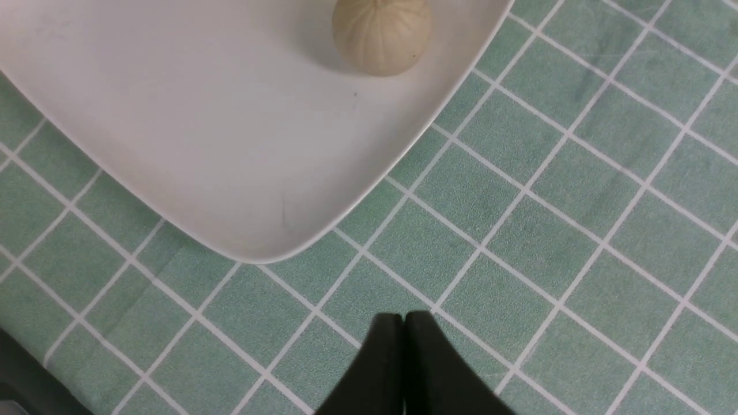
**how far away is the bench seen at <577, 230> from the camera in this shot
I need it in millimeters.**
about 280 millimetres

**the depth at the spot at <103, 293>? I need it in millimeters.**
about 286 millimetres

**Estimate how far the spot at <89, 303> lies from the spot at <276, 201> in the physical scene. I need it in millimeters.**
about 116 millimetres

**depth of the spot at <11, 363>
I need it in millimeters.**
about 284 millimetres

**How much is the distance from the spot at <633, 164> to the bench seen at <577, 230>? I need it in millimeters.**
about 49 millimetres

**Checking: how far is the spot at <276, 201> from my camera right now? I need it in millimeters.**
about 283 millimetres

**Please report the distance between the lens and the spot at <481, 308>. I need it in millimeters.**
about 273 millimetres

